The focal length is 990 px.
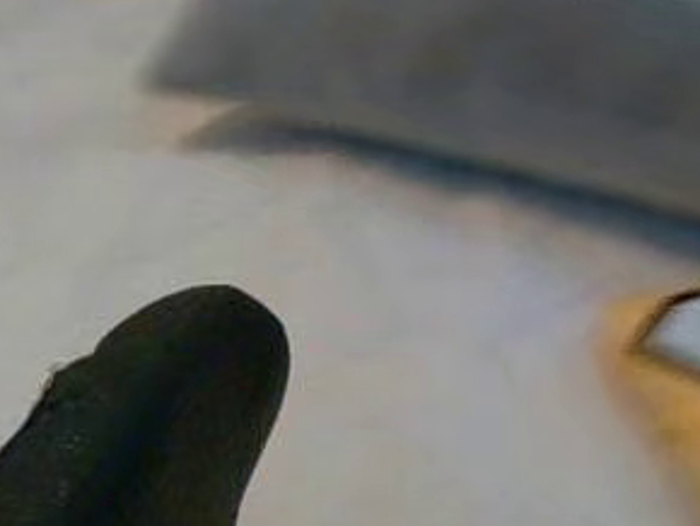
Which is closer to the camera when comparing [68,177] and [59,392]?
[59,392]

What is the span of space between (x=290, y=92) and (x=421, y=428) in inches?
7.35

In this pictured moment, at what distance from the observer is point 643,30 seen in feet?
1.078

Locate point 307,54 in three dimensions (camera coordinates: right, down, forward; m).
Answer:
(-0.018, -0.093, 0.450)

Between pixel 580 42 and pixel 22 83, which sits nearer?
pixel 580 42

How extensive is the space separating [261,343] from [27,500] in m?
0.037

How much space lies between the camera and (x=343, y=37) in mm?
432

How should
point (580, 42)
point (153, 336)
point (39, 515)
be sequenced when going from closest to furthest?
point (39, 515) < point (153, 336) < point (580, 42)

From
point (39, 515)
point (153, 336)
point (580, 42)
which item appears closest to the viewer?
point (39, 515)

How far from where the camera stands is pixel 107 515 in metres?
0.068

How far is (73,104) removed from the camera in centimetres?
59.9

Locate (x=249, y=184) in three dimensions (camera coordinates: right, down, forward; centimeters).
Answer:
(-4.7, -3.8, 49.2)

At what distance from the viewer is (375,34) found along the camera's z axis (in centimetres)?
41.8

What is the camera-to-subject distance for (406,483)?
0.343 metres

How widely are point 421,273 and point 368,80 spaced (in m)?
0.089

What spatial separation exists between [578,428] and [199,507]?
0.889 feet

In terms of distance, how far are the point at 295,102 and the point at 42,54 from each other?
0.851 feet

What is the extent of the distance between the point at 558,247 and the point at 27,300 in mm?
238

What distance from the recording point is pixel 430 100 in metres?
0.415

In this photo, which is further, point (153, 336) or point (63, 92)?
point (63, 92)

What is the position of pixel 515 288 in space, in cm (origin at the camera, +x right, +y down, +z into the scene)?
(6.7, 1.1, 39.3)

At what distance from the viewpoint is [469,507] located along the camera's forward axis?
0.329 meters

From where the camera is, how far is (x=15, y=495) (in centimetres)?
6.9
